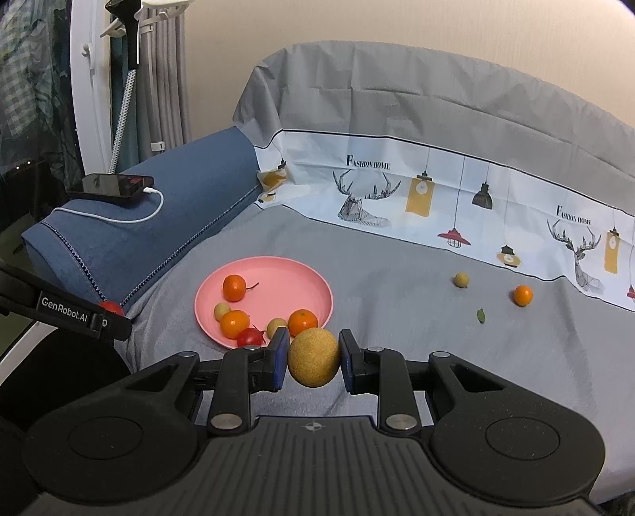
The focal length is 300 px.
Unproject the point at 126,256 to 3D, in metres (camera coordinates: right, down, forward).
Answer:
(-0.271, -0.013, 0.364)

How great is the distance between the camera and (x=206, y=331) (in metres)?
0.36

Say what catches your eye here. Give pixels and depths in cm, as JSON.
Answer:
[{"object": "small orange", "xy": [523, 295], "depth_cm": 44.8}, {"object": "pink plate", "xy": [286, 278], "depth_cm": 48.8}, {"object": "pale green fruit", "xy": [461, 279], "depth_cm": 49.0}, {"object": "phone", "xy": [111, 185], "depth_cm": 38.2}, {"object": "yellow textured fruit", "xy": [314, 356], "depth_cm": 12.1}, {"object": "green leaf", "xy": [481, 316], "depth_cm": 43.5}]

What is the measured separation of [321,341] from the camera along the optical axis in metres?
0.13

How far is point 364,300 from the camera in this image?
464 mm

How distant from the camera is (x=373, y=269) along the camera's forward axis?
1.753ft

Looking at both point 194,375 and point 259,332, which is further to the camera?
point 259,332

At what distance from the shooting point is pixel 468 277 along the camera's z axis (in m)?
0.49

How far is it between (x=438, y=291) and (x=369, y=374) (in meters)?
0.44

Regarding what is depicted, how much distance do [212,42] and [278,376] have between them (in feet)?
3.91

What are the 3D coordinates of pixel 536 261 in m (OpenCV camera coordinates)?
(0.518, -0.011, 0.554)

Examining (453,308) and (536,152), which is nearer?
(453,308)

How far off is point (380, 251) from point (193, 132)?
965 millimetres

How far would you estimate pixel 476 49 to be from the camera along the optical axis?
577 millimetres

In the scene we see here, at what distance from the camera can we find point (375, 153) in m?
0.71

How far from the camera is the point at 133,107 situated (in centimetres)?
72.7

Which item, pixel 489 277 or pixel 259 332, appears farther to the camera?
pixel 489 277

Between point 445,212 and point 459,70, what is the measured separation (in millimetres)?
386
